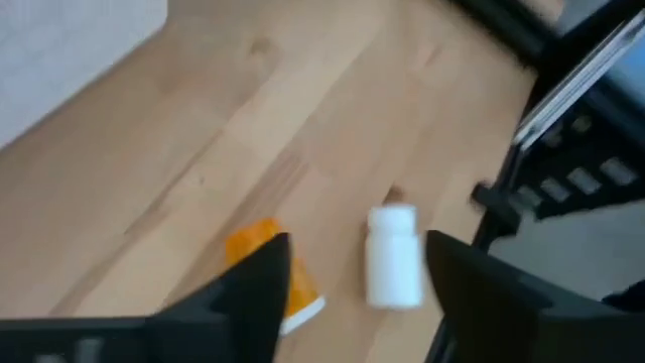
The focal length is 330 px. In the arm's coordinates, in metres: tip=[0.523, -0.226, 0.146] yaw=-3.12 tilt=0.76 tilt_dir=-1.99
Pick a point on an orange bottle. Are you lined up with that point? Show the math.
Orange bottle: at (251, 238)
Where the gripper would land if lowered vertically: (266, 270)
Error right in the picture ≈ -0.016 m
Error up in the picture ≈ 0.018 m
Picture right, in the arm's axes = (cos(yaw), sin(yaw)) = (cos(-3.12), sin(-3.12)) = (-1.000, -0.022)
Picture up, in the arm's axes = (-sin(yaw), cos(yaw)) = (0.022, -1.000)
Move = error right × picture right + error up × picture up = -0.016 × (-1.000, -0.022) + 0.018 × (0.022, -1.000) = (0.016, -0.018) m
New position = tip + move = (0.523, -0.226) + (0.016, -0.018) = (0.539, -0.244) m
Length of the move = √(0.016² + (-0.018)²) = 0.024 m
Lined up (within 0.02 m)? 0.024 ≥ 0.02, so no
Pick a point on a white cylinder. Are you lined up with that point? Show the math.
White cylinder: at (392, 255)
Where the gripper would land if lowered vertically: (266, 270)
Error right in the picture ≈ 0.088 m
Error up in the picture ≈ 0.011 m
Picture right, in the arm's axes = (cos(yaw), sin(yaw)) = (cos(-3.12), sin(-3.12)) = (-1.000, -0.022)
Picture up, in the arm's axes = (-sin(yaw), cos(yaw)) = (0.022, -1.000)
Move = error right × picture right + error up × picture up = 0.088 × (-1.000, -0.022) + 0.011 × (0.022, -1.000) = (-0.088, -0.013) m
New position = tip + move = (0.523, -0.226) + (-0.088, -0.013) = (0.435, -0.239) m
Length of the move = √((-0.088)² + (-0.013)²) = 0.089 m
Lined up (within 0.02 m)? 0.089 ≥ 0.02, so no
